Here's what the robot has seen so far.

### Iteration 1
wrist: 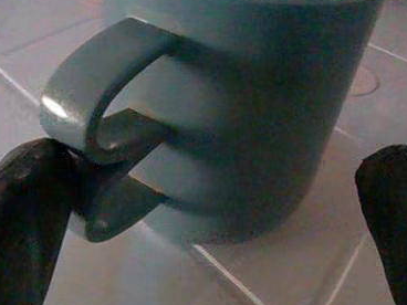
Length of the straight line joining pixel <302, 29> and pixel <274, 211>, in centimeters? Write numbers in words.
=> Six centimetres

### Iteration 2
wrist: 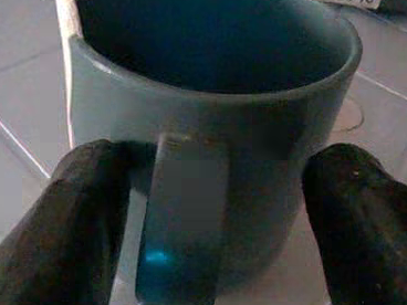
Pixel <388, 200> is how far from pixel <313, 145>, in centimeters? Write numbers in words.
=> Four centimetres
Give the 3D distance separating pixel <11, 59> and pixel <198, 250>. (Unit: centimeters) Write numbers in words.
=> Twenty-one centimetres
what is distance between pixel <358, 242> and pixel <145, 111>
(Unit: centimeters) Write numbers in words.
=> Five centimetres
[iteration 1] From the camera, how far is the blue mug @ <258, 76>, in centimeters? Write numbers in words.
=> Ten centimetres

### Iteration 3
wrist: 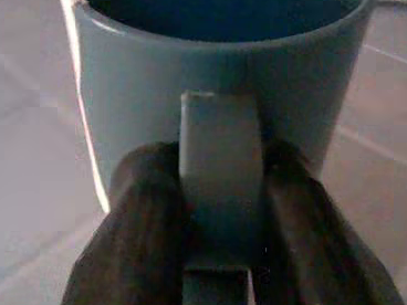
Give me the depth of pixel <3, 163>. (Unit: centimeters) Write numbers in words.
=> Nineteen centimetres
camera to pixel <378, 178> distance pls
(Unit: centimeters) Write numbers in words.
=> Eighteen centimetres
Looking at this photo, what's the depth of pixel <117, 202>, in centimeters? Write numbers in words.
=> Seven centimetres
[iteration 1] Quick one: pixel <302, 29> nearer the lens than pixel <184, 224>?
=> Yes

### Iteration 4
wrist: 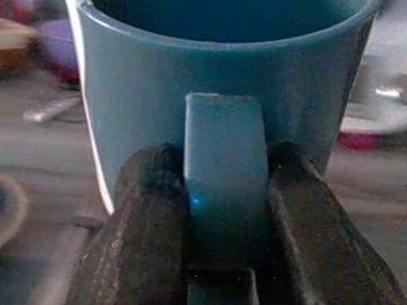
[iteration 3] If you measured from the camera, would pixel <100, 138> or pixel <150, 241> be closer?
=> Pixel <150, 241>

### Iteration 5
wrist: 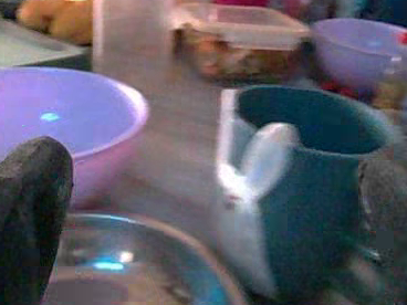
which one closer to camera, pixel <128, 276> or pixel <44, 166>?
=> Pixel <44, 166>
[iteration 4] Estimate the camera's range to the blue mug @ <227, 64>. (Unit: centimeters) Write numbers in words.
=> Eight centimetres
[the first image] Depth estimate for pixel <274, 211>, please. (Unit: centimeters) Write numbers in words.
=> Fourteen centimetres
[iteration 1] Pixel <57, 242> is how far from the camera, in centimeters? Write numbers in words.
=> Nine centimetres
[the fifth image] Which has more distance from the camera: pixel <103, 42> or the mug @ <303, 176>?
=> Pixel <103, 42>
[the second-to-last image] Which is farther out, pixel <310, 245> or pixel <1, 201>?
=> Pixel <1, 201>
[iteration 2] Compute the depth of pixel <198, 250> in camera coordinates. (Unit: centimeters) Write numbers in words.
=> Seven centimetres
